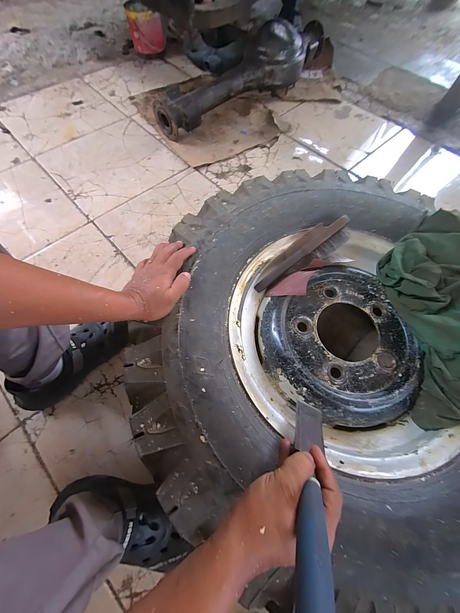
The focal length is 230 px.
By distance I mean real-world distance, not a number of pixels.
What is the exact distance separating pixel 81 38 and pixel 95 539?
1.977 meters

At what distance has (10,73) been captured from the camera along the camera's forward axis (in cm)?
108.3

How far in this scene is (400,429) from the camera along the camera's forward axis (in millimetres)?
387

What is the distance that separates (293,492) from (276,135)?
1131 mm

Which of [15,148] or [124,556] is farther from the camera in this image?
[15,148]

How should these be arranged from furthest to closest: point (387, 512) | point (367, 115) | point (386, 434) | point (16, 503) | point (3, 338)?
point (367, 115), point (16, 503), point (386, 434), point (3, 338), point (387, 512)

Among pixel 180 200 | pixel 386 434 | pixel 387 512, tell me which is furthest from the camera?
pixel 180 200

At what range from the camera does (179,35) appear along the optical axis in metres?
1.184

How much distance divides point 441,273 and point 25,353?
0.726m

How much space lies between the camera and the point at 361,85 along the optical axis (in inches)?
43.95

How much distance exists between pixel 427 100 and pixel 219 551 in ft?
5.646

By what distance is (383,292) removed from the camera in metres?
0.457

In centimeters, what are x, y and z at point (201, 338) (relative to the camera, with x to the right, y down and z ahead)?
(-4.5, 5.2, 36.5)

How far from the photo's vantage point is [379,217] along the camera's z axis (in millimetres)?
486

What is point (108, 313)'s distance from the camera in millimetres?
308

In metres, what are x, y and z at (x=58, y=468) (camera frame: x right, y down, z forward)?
(-0.344, 0.324, 0.458)

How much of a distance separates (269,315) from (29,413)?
1.845 ft

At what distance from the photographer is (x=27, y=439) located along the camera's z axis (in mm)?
480

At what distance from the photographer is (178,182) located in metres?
0.802

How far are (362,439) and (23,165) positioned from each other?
1.279 metres

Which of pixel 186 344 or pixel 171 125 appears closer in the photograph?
pixel 186 344

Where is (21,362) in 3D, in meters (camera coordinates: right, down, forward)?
(-0.359, 0.097, 0.393)

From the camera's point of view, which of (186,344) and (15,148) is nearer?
(186,344)
